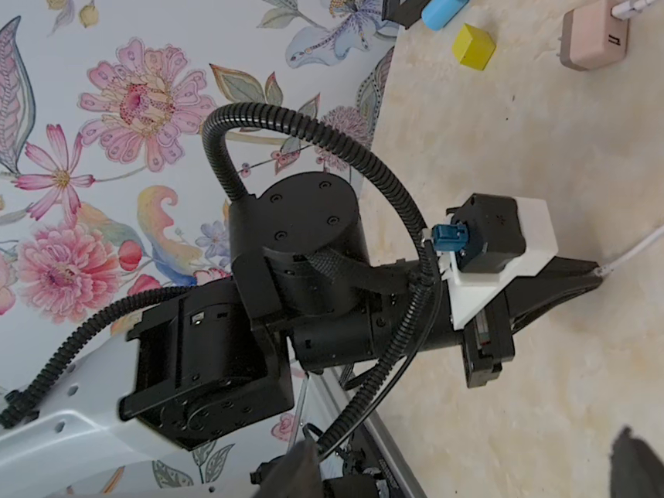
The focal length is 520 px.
Can you measure the pink wall adapter seen at (594, 35) to the spot at (87, 428)?
376 millimetres.
Can you measure the spot at (34, 399) to the spot at (396, 39)?
627 millimetres.
Can you measure the spot at (459, 149) to the spot at (461, 251)?
289 millimetres.
Can you measure the spot at (497, 39) to the spot at (5, 220)?
611 millimetres.
Is the spot at (459, 149) more than 900 millimetres from where the picture was taken? Answer yes or no.
No.
How far does the camera sit from the spot at (461, 251)?
264 millimetres.
What distance separates the pink wall adapter seen at (594, 35) from the camera?
326 millimetres.
How far away does the spot at (396, 39) sit from the point where this was shot?
775 millimetres.
